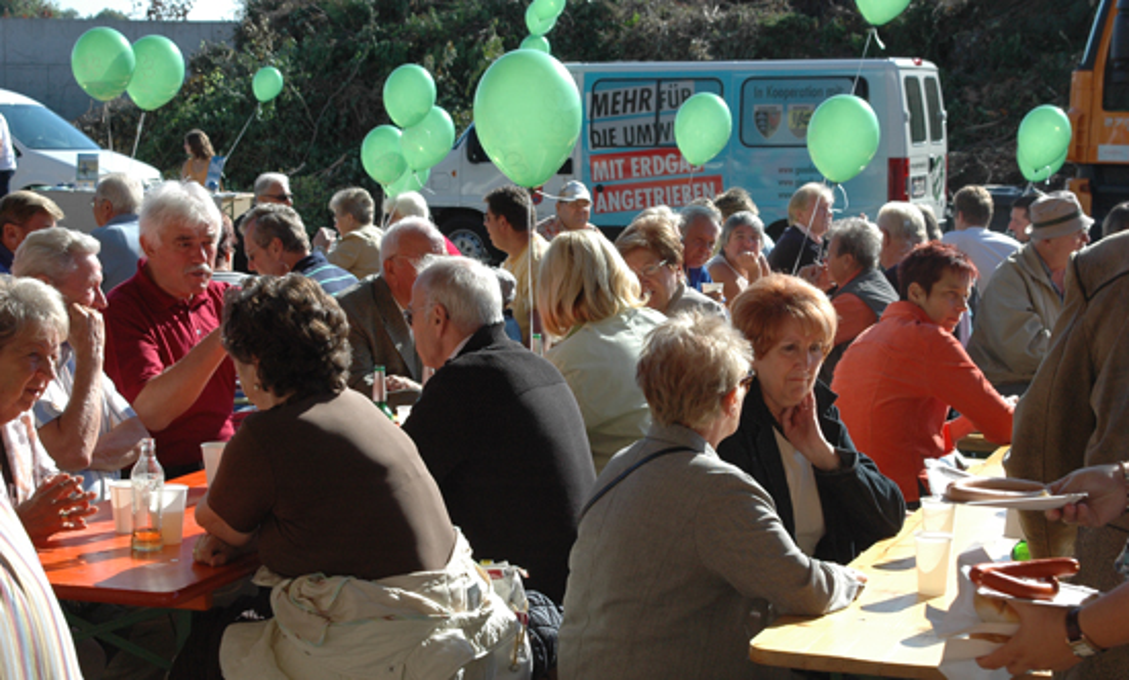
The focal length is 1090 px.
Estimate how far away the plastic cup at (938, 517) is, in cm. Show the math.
Edges: (937, 497), (937, 532)
Actual span: about 8.6 cm
Span in pixels = 532 - 497 = 35 px
Distance from the camera = focal length * actual span / span in pixels = 1090 * 8.6 / 35 = 267.8 cm
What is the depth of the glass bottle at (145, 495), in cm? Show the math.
Edges: (147, 437), (148, 552)
Actual span: about 29.1 cm
Span in pixels = sqrt((148 - 147)^2 + (552 - 437)^2) = 115 px
Distance from the camera = focal length * actual span / span in pixels = 1090 * 29.1 / 115 = 275.8 cm
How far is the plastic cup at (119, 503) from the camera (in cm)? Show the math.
Edges: (120, 479), (122, 533)
Actual span: about 14.3 cm
Span in pixels = sqrt((122 - 120)^2 + (533 - 479)^2) = 54 px
Distance from the camera = focal length * actual span / span in pixels = 1090 * 14.3 / 54 = 288.6 cm
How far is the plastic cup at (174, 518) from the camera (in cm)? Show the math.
Edges: (175, 484), (169, 545)
Actual span: about 15.7 cm
Span in pixels = sqrt((175 - 169)^2 + (545 - 484)^2) = 61 px
Distance from the camera = focal length * actual span / span in pixels = 1090 * 15.7 / 61 = 280.5 cm
